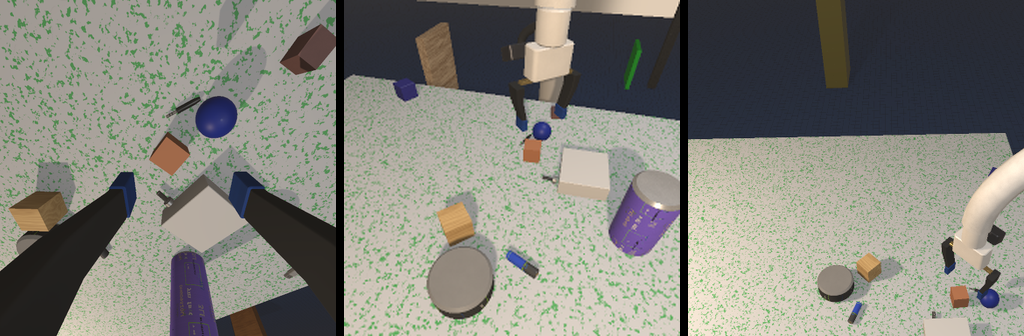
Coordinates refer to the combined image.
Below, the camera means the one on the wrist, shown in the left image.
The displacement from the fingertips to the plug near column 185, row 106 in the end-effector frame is 7mm to the right, 58mm up and 81mm forward.
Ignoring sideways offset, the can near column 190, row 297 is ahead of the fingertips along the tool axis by 13mm.
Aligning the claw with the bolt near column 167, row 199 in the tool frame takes 14mm to the left and 72mm down.
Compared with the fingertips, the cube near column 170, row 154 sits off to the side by 10mm to the left.
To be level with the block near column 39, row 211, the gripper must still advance 51mm.
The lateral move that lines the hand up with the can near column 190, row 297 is 22mm to the right.
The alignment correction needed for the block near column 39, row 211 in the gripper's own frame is 188mm to the left and 73mm down.
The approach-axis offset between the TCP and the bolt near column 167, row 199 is 78mm.
